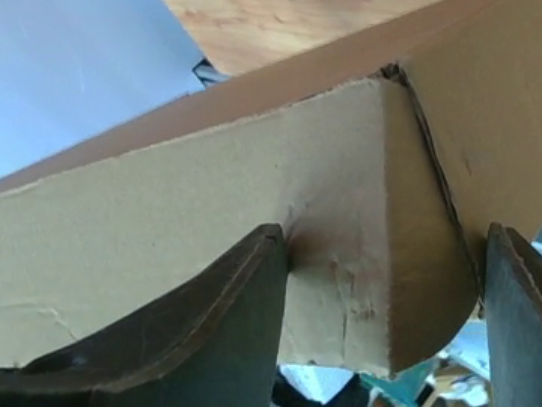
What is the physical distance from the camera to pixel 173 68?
31.34 inches

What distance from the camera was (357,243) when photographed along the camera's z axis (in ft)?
0.433

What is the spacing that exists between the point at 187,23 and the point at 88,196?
1.755 ft

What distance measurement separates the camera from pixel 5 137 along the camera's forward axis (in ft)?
2.386

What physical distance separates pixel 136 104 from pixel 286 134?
66.7 cm

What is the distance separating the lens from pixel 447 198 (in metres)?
0.132

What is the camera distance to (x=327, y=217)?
138 mm

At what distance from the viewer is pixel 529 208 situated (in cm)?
15.9

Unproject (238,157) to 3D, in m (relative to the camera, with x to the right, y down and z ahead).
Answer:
(-0.007, -0.011, 0.160)

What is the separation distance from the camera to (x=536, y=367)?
0.081 m

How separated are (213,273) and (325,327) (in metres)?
0.036

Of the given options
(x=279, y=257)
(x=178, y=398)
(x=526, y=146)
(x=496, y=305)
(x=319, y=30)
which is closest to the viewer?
(x=178, y=398)

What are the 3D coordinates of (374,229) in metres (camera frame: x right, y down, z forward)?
(0.021, 0.005, 0.129)

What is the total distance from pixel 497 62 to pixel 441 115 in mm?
38

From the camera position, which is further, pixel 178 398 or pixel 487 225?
pixel 487 225

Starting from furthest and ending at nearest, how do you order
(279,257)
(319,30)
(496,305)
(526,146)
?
(319,30) → (526,146) → (279,257) → (496,305)

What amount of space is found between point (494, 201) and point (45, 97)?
0.668 m

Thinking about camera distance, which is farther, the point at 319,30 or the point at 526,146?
the point at 319,30

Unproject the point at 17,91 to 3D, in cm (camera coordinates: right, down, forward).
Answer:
(-26.0, -11.9, 71.9)

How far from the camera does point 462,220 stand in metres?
0.134

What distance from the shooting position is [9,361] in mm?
242

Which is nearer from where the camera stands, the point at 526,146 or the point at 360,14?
the point at 526,146

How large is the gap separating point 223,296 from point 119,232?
10.0cm
